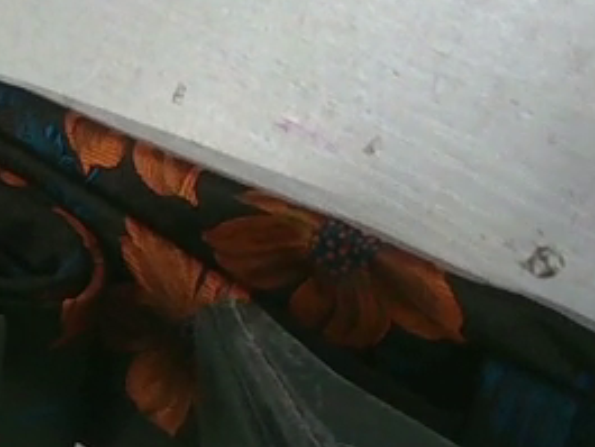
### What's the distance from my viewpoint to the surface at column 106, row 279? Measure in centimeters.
The camera is 16.4 cm from the surface at column 106, row 279.

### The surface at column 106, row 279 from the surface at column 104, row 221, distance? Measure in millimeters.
About 10 mm apart.

